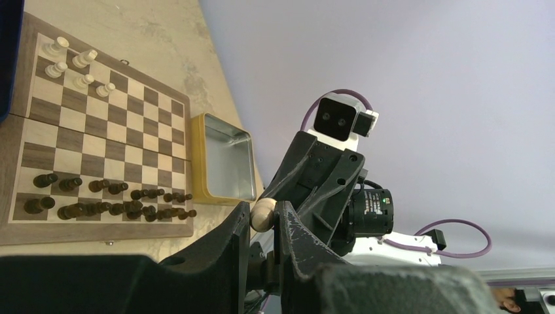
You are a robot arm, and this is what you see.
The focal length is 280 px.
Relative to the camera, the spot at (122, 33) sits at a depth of 51.0 cm.
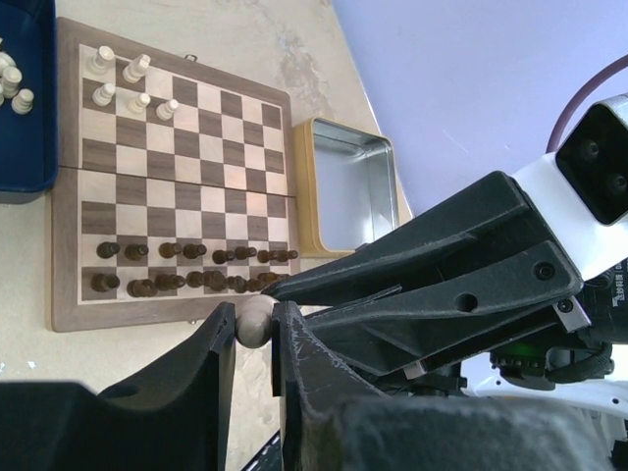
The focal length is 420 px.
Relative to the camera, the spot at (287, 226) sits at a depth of 53.6 cm.
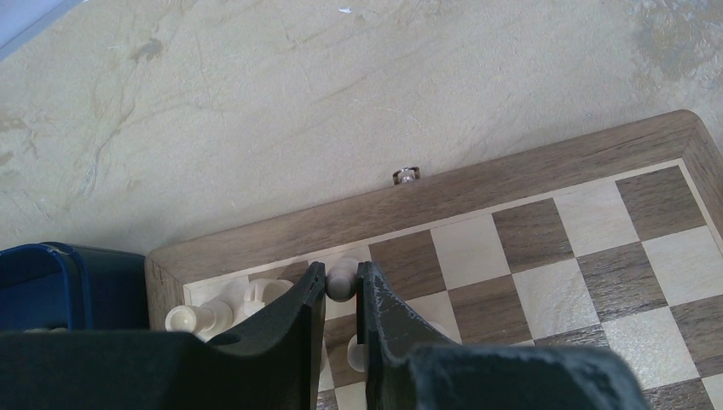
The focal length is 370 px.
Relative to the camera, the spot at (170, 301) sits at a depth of 18.1 cm.
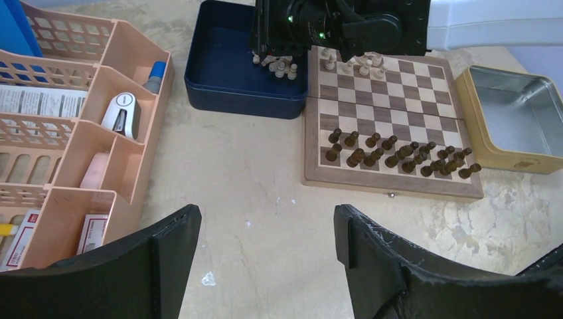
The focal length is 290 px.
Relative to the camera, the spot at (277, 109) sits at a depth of 44.3 cm.
